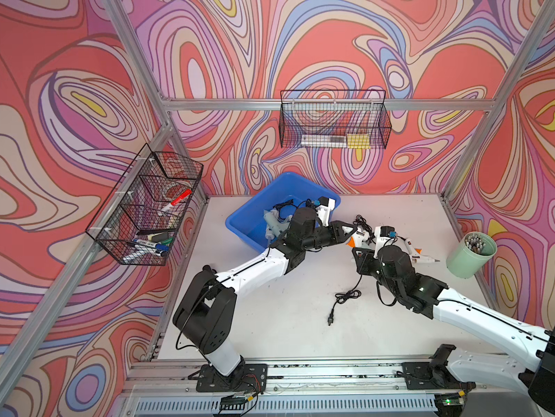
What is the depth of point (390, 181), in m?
1.214
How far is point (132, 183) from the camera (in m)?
0.732
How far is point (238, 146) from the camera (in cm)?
106.4
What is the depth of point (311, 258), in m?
1.010
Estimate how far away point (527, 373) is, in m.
0.478
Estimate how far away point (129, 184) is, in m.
0.731
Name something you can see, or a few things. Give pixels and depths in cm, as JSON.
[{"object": "white box in basket", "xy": [330, 140], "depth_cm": 84.8}]
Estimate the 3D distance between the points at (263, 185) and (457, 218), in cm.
92.9
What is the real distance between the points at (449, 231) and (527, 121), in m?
0.482
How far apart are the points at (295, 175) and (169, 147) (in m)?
0.510
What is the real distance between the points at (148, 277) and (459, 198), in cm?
131.1
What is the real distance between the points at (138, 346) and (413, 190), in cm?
127.5
